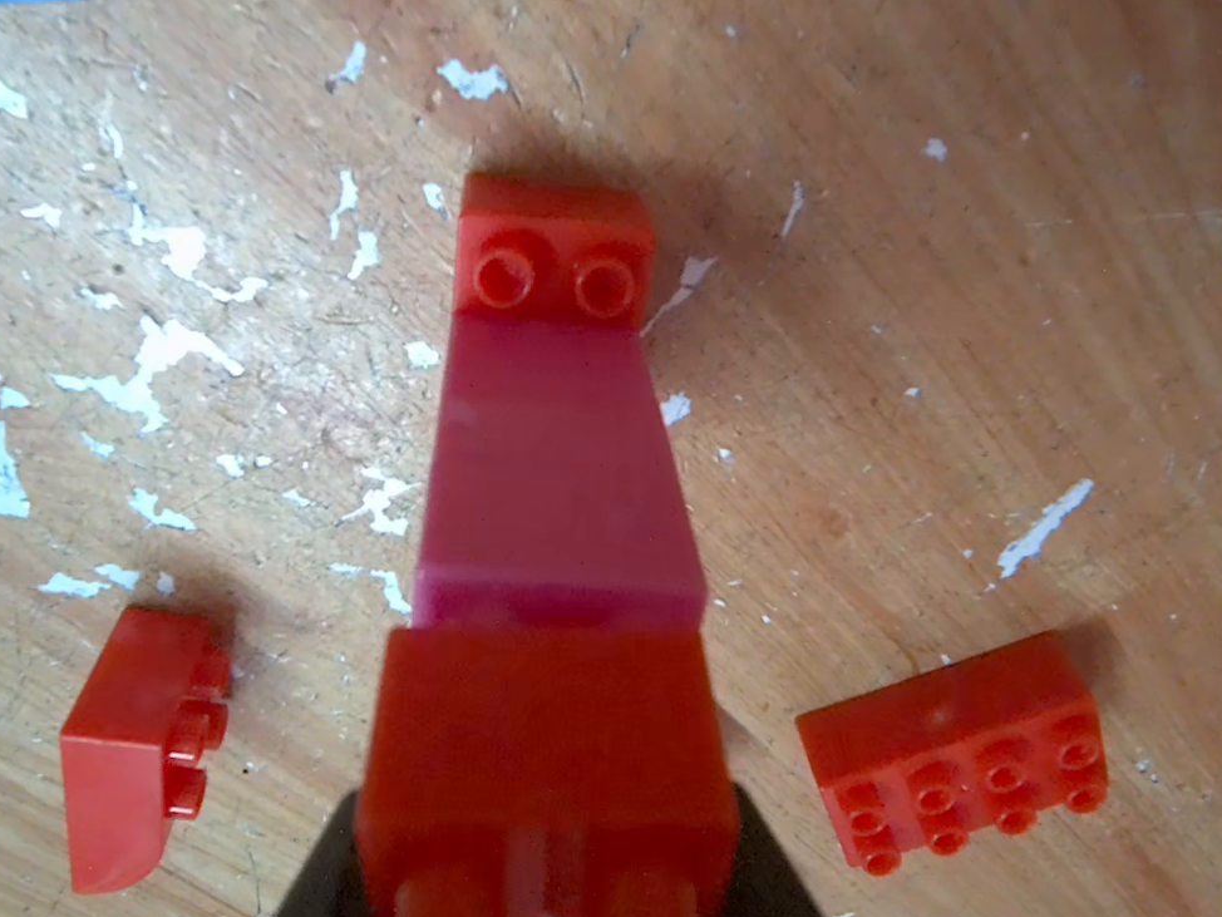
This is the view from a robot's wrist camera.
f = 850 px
Operator: How far is the red studded plastic brick located at 975,743 from where the picture was taken? Roughly is fine.
Robot: Roughly 191 mm.
Operator: So how long's the red studded plastic brick located at 975,743? Roughly is fine.
Robot: Roughly 63 mm.
